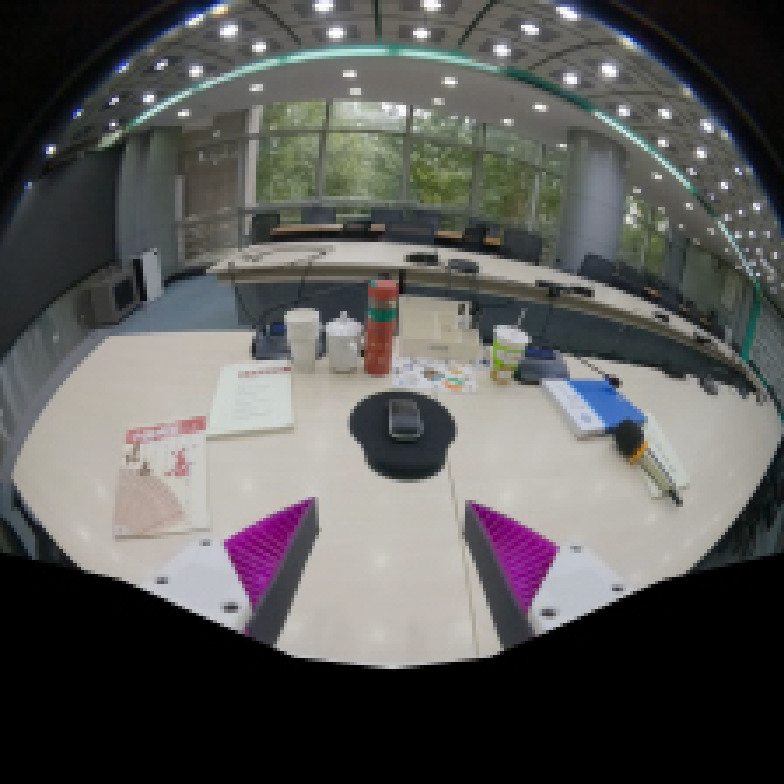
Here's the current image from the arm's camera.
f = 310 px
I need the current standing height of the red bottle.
I'd say 0.216 m.

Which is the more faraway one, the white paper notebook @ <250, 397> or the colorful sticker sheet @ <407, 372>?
The colorful sticker sheet is further.

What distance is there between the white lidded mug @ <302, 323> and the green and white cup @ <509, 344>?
Estimated: 0.472 m.

